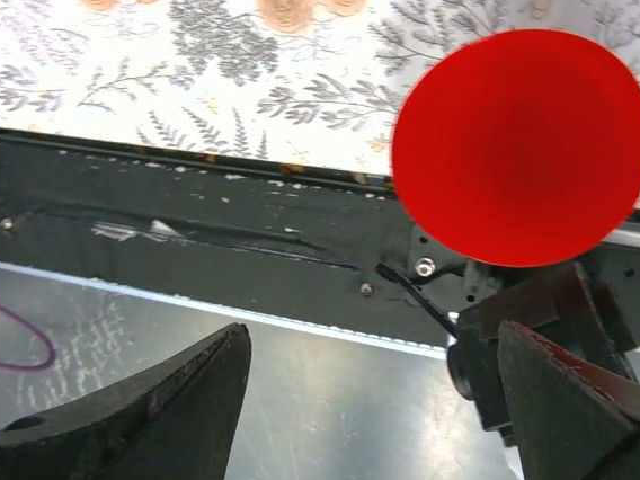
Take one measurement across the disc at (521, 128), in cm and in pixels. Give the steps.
Actual span ~ 7.9 cm
Opposite edges: (521, 30), (521, 266)
Span in pixels = 266 - 30 = 236 px
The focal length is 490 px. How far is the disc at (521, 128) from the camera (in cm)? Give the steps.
Distance from the camera = focal length * actual span / span in pixels = 490 * 7.9 / 236 = 16.4 cm
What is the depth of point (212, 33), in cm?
33.8
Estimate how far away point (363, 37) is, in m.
0.315
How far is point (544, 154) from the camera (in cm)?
16.8
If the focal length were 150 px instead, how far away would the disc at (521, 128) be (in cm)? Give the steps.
Distance from the camera = focal length * actual span / span in pixels = 150 * 7.9 / 236 = 5.0 cm
